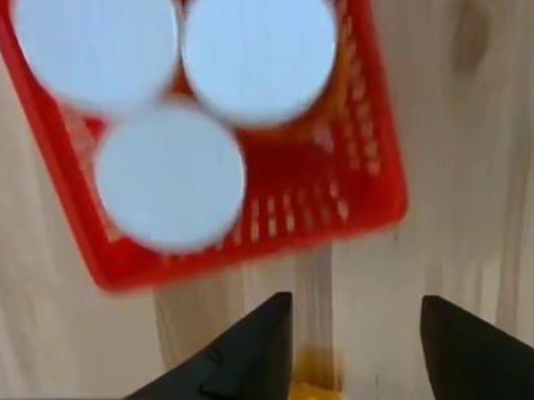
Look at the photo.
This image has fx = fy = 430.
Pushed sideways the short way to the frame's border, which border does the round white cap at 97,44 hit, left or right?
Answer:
left
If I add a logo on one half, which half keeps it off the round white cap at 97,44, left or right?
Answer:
right
